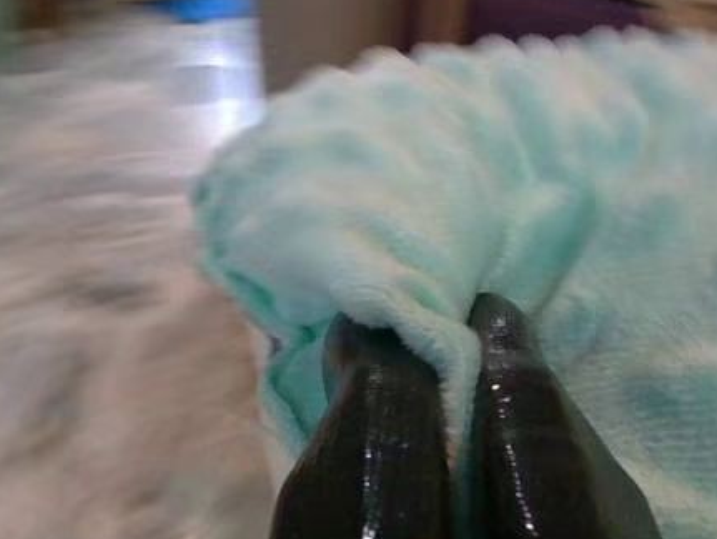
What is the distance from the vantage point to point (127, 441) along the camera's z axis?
94.2 centimetres

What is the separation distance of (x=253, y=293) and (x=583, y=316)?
0.052 meters

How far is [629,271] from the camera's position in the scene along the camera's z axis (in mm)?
107

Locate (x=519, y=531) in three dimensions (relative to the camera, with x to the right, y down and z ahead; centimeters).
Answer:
(1.4, 2.3, 5.9)

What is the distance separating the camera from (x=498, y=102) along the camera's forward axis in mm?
134

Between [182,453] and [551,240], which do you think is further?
[182,453]

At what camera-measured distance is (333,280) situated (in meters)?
0.085

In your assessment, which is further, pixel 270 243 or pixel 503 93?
pixel 503 93

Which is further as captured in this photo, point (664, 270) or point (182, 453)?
point (182, 453)

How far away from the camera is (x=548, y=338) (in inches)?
4.21

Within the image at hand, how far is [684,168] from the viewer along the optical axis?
0.119 m

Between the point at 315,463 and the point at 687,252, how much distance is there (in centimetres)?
7.2

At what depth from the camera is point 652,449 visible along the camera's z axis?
89 millimetres

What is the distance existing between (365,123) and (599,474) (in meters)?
0.075

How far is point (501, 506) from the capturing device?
61mm

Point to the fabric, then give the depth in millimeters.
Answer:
[634, 286], 105 millimeters

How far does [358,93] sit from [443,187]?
0.121ft

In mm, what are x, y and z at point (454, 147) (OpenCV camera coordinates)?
(16, -21, 114)
